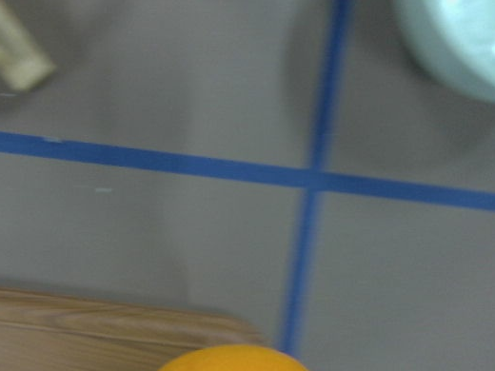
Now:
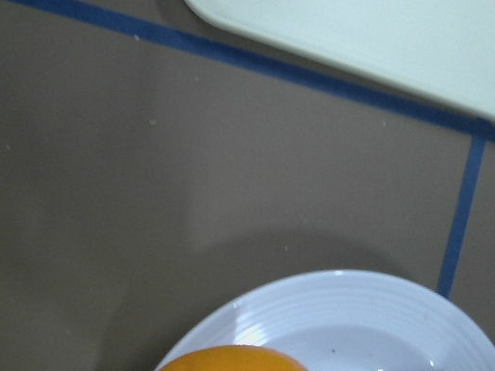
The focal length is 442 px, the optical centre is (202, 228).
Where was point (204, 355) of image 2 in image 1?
moved
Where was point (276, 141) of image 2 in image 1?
out of view
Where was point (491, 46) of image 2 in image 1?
out of view
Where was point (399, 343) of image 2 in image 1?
out of view
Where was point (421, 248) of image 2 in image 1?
out of view
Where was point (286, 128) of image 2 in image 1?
out of view
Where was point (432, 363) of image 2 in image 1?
out of view
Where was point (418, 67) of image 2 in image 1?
out of view
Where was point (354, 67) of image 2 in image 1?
out of view
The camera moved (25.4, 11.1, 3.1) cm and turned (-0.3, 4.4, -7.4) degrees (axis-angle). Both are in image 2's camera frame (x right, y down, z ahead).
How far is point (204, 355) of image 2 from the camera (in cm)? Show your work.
Same point in image 1: it moved, so can't triangulate
Depth by eye ~ 16.6 cm
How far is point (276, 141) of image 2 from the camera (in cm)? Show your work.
Same point in image 1: out of view, so can't triangulate
Depth by eye ~ 25.3 cm
